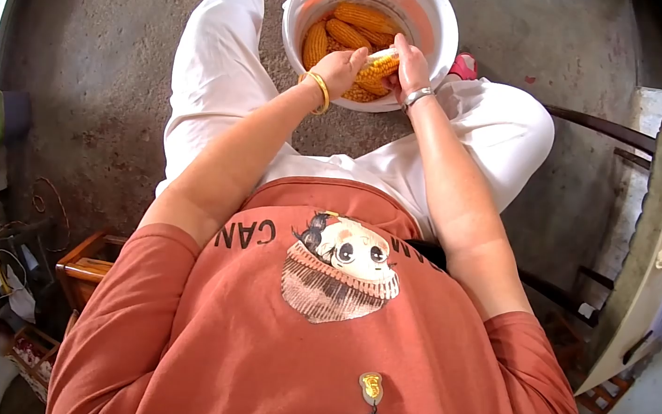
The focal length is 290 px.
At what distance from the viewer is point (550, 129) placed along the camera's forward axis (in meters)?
0.348

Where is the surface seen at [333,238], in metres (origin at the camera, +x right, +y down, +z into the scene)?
(0.002, 0.027, 0.247)

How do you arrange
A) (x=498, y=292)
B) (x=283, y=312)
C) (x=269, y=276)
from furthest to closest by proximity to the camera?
(x=498, y=292) > (x=269, y=276) > (x=283, y=312)

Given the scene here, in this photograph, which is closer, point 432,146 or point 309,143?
point 432,146

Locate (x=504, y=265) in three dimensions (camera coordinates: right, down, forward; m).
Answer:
(0.198, 0.065, 0.280)

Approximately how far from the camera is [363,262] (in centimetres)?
22.9

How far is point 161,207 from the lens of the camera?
252 millimetres

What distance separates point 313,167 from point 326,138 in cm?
47.5

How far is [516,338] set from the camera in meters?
0.200

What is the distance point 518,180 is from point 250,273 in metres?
0.393

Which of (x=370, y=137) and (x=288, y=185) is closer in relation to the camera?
(x=288, y=185)

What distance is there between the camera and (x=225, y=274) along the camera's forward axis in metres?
0.192

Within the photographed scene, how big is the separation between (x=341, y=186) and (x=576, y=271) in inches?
61.78

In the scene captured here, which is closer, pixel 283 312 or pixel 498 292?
pixel 283 312

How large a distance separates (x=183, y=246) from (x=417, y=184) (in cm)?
32.4

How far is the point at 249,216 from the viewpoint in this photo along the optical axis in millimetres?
266

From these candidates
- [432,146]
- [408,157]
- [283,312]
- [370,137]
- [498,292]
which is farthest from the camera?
[370,137]

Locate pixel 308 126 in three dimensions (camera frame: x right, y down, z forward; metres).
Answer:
(-0.063, -0.229, 0.797)

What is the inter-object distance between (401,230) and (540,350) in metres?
0.213

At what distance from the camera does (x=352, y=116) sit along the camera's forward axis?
79.3 centimetres

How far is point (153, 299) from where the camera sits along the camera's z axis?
17.0 centimetres

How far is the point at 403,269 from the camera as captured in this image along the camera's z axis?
0.729 feet

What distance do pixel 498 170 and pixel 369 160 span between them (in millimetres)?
207
